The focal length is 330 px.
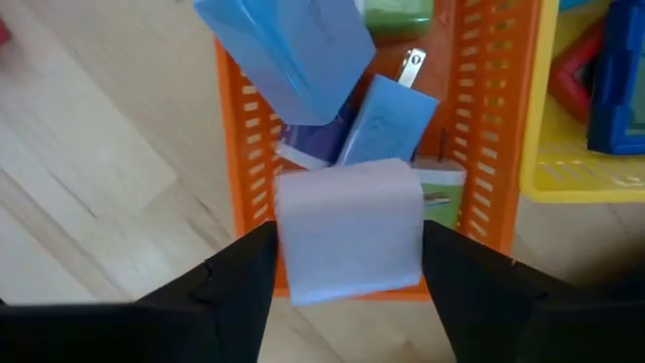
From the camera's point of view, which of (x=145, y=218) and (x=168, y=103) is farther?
(x=145, y=218)

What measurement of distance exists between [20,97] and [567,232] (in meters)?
0.33

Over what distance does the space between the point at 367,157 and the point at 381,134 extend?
11mm

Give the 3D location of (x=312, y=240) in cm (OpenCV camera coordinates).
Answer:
(-0.2, 1.6, 8.9)

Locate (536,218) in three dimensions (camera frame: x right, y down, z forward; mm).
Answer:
(123, 22, 186)

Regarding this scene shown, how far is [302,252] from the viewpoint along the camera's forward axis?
9.0 centimetres

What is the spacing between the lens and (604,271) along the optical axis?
0.19 metres

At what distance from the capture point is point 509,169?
0.12m

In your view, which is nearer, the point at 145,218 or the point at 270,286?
the point at 270,286

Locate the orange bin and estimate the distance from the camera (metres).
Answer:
[239, 146], 0.132 metres

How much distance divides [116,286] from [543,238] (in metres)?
0.28

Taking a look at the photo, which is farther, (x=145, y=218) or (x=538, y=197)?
(x=145, y=218)

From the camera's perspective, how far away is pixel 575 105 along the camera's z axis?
0.490 ft

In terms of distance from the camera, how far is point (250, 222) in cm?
14.5

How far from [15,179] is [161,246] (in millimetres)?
104

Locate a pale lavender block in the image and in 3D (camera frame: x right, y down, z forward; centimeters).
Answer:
[350, 231], at (0.8, 1.4, 8.9)

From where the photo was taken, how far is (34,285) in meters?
0.24

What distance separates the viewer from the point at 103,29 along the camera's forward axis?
0.587 ft

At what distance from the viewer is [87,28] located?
0.589 feet
